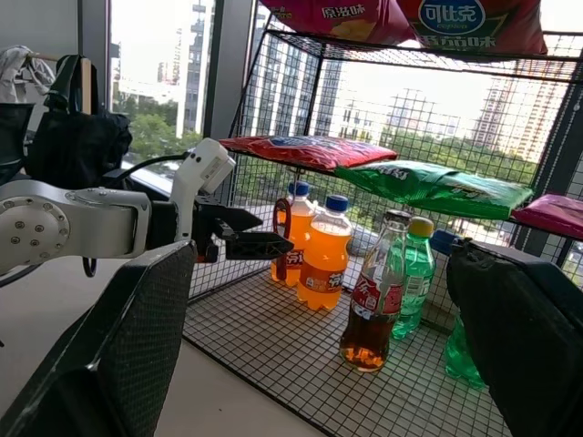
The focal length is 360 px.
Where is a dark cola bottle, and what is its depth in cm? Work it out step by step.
Position in the image: (377, 295)
Edges: (359, 369), (396, 221)
Size in the image = √((396 - 359)² + (369 - 221)²) = 153 px
Physical size ≈ 16.4 cm
Distance from the camera = focal length · physical size / size in the image = 360 · 16.4 / 153 = 38.6 cm
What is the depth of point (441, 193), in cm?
30.2
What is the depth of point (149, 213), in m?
0.310
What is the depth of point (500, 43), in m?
0.305
